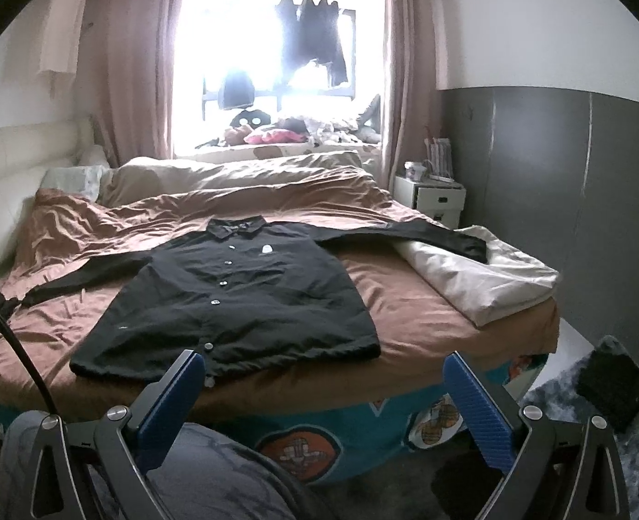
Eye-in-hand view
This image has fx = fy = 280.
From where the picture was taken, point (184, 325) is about 0.379 m away.
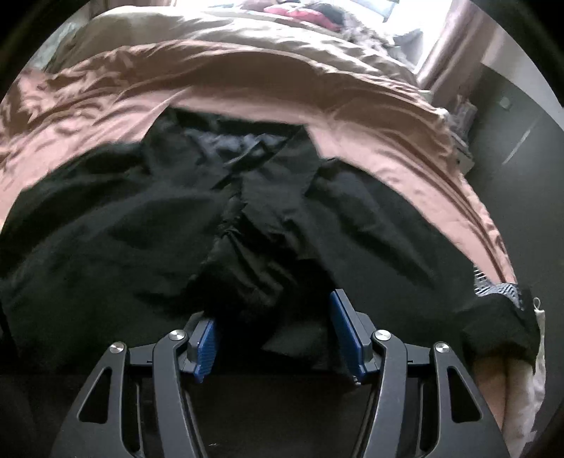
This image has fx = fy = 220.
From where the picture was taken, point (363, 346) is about 0.068 m away.
